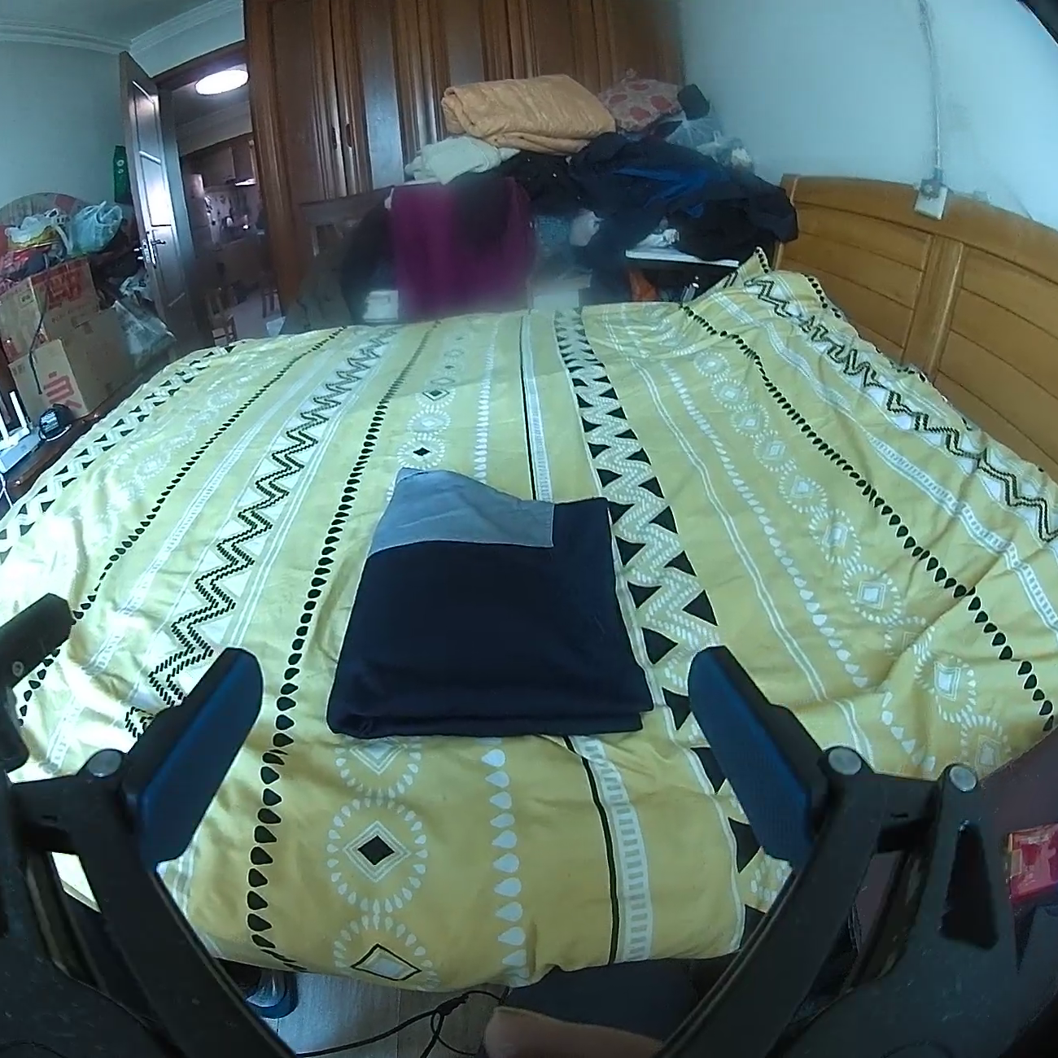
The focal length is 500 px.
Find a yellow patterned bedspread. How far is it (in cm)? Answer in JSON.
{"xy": [833, 585], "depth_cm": 48.6}
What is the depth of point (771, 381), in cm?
81.4
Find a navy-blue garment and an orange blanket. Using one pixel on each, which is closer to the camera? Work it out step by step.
Navy-blue garment: at (462, 637), depth ≈ 45.0 cm
Orange blanket: at (548, 115), depth ≈ 140.1 cm
Compare the depths: 45.0 < 140.1
Closer to the camera: navy-blue garment
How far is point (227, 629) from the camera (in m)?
0.477
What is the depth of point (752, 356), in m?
0.889
